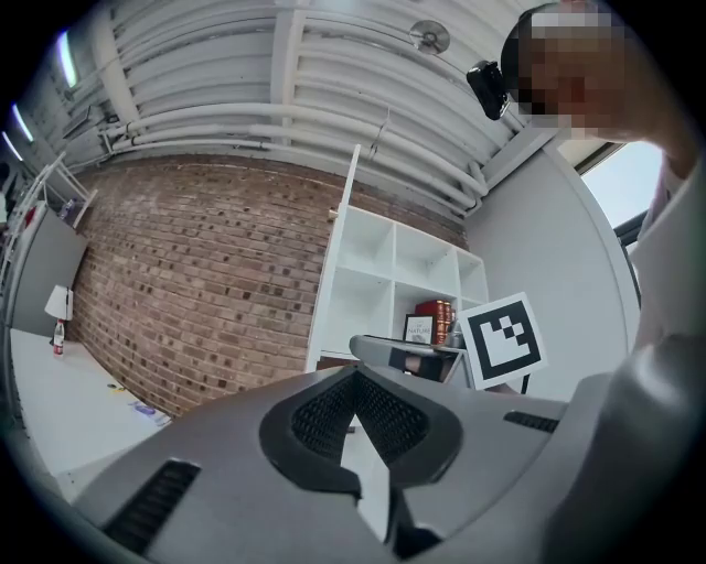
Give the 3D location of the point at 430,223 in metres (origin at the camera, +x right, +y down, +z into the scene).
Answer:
(0.692, -0.530, 1.352)

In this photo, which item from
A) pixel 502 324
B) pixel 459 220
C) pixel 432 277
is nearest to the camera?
pixel 502 324

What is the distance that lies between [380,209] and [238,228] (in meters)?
0.995

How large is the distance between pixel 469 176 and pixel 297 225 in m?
1.311

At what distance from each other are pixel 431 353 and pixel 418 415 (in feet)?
0.279

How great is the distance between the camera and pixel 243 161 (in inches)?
40.53

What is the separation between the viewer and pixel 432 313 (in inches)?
30.01

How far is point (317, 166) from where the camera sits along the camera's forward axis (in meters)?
1.176

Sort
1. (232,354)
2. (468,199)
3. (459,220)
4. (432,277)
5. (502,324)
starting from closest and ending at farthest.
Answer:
1. (502,324)
2. (232,354)
3. (432,277)
4. (468,199)
5. (459,220)

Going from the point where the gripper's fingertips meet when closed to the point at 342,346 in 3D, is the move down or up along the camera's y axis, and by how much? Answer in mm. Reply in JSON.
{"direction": "down", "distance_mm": 253}

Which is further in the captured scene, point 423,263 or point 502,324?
point 423,263

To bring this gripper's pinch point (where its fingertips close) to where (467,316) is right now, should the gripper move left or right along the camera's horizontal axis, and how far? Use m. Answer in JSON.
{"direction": "right", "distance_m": 0.084}

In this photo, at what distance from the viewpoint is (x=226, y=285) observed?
0.771 meters

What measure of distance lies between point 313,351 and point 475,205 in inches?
66.64

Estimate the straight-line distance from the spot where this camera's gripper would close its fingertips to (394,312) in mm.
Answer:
806

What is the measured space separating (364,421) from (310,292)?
0.836 metres

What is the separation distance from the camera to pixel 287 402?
65 millimetres

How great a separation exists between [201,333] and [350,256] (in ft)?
2.979

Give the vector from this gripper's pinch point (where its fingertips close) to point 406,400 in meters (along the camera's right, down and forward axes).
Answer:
(0.017, 0.001, -0.044)

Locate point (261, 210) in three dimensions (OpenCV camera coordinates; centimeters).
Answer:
(-58.5, -46.5, 95.1)

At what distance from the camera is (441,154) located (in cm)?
118.3

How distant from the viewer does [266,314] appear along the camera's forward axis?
794 millimetres

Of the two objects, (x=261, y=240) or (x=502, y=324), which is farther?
(x=261, y=240)

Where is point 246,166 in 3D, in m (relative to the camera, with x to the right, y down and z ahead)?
(-0.833, -0.914, 1.022)

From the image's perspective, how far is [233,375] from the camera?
0.660 metres

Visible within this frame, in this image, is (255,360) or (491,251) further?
(491,251)

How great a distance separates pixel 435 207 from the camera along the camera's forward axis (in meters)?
1.435
